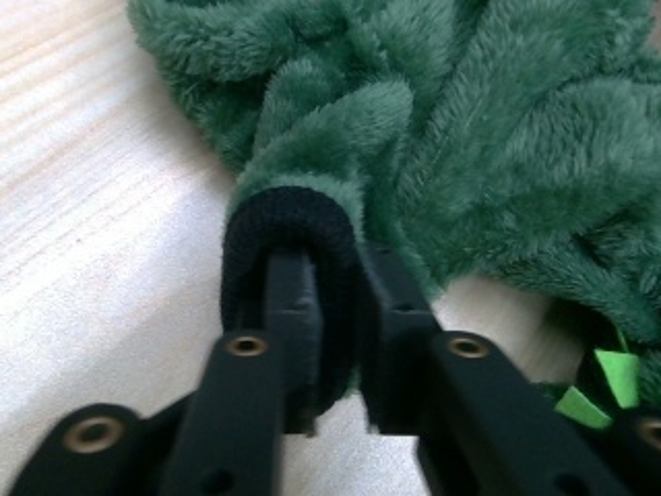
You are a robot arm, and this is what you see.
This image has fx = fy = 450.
What's the depth of the black ribbed cuff at pixel x=290, y=222 in this frame? 8.4 cm.
What's the depth of point x=54, y=69 in this frame? 11.6 cm.
What's the depth of point x=414, y=63 in this frame? 9.8 cm.
What's the depth of point x=321, y=44 in this frame? 10.2 cm.
What's the depth of point x=471, y=40 in this frame? 10.9 cm.
